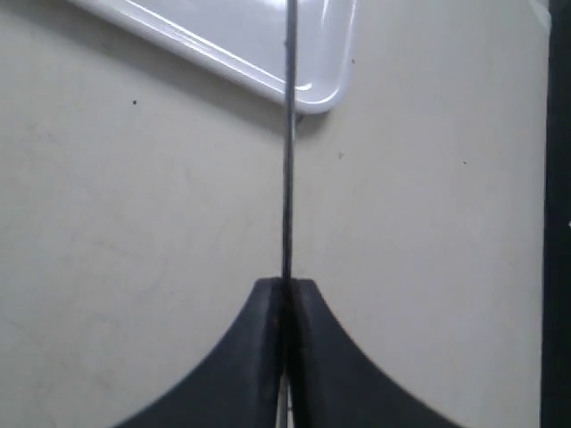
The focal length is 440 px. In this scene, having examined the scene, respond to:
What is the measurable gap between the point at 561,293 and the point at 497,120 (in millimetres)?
134

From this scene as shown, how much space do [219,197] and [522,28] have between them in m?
0.335

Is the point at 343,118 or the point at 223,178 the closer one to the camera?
the point at 223,178

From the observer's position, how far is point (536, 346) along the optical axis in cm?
29.4

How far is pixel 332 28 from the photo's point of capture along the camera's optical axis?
0.268 metres

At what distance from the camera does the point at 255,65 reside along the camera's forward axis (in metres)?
0.235

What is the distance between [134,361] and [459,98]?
0.272 meters

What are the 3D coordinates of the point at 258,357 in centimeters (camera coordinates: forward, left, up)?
(7.8, 0.5, -2.9)

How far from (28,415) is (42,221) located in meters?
0.069

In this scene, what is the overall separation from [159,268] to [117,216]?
0.092ft

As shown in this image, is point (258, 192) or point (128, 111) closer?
point (128, 111)

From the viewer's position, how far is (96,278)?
175mm

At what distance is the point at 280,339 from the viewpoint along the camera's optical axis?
9.7 cm

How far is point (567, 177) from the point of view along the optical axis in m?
0.364

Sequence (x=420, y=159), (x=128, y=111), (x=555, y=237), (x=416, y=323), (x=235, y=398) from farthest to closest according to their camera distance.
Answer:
(x=555, y=237), (x=420, y=159), (x=416, y=323), (x=128, y=111), (x=235, y=398)

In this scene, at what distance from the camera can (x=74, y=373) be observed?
6.45 inches

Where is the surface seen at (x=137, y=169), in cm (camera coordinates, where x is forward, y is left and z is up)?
(19.3, 6.4, 1.1)

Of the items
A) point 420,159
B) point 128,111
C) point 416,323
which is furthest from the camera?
point 420,159

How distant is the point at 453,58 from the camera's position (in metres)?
0.328

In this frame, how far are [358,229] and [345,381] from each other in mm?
177

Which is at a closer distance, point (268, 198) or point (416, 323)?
point (268, 198)

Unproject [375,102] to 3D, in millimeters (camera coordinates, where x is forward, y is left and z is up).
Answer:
(276, -57, 58)

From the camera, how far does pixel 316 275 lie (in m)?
0.224
